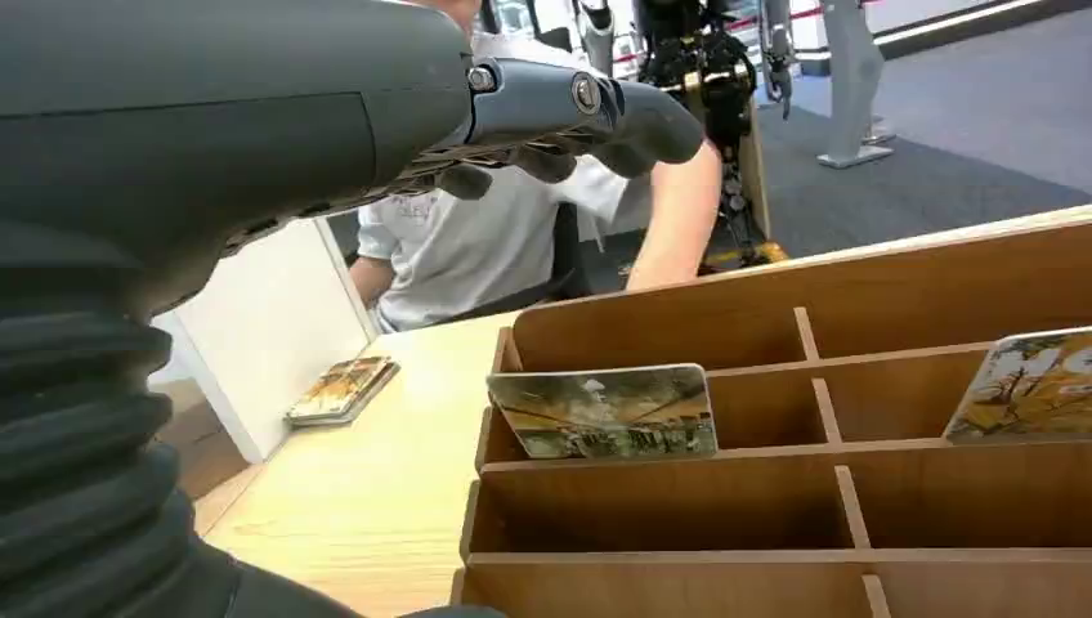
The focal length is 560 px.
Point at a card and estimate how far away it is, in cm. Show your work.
Position in the image: (603, 412)
Edges: (507, 418), (711, 409)
Apparent size = √((711 − 507)² + (418 − 409)²) = 204 px
Real size ≈ 5.1 cm
Depth = focal length × real size ÷ apparent size = 560 × 5.1 ÷ 204 = 14.0 cm
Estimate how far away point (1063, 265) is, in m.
0.151
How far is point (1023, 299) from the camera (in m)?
0.158
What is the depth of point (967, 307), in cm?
16.2
